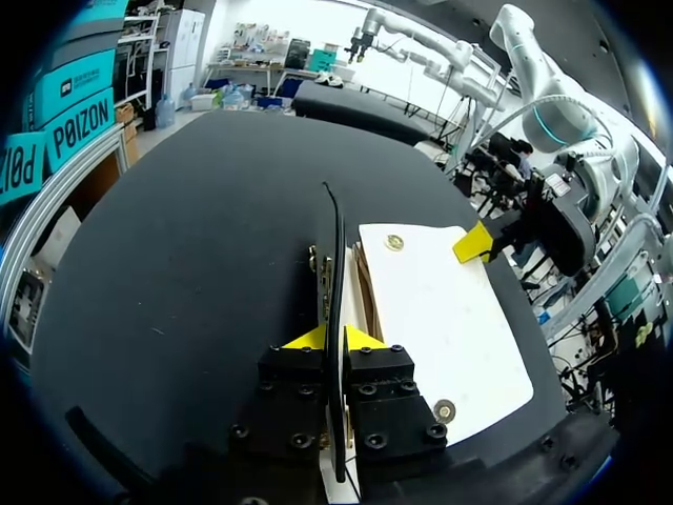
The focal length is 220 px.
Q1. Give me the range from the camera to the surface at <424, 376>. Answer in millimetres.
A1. Approx. 118 millimetres.

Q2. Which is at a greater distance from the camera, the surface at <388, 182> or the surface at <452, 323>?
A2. The surface at <388, 182>.

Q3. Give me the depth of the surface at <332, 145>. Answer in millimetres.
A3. Approx. 448 millimetres.

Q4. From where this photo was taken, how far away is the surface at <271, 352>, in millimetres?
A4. Approx. 85 millimetres.

